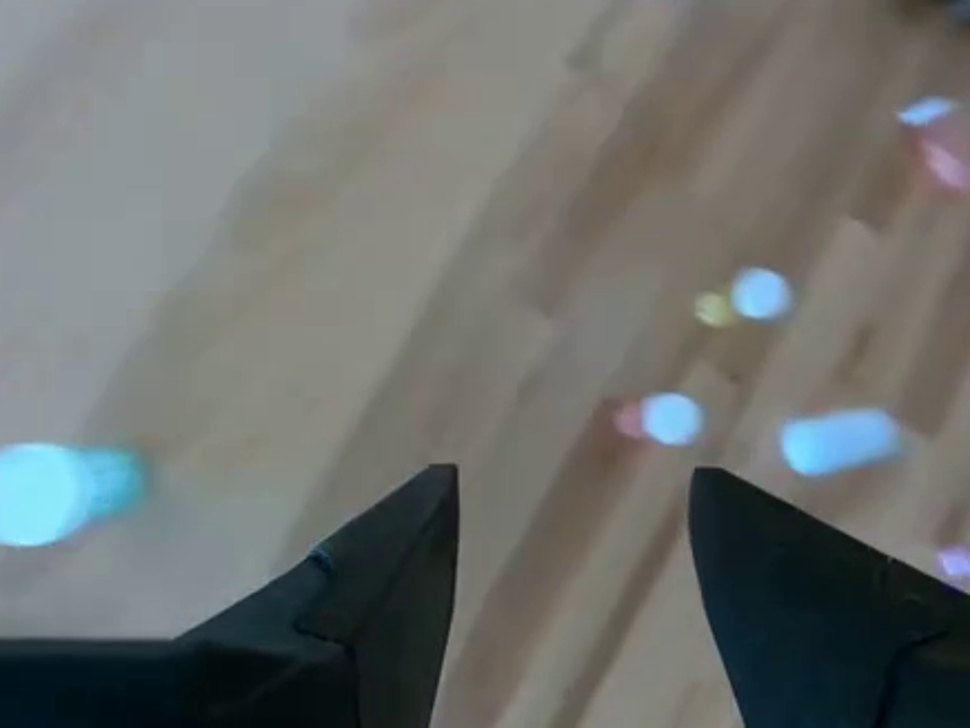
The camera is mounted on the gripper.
For alignment with the white cap at (29, 493), would you move the gripper left or right? Left
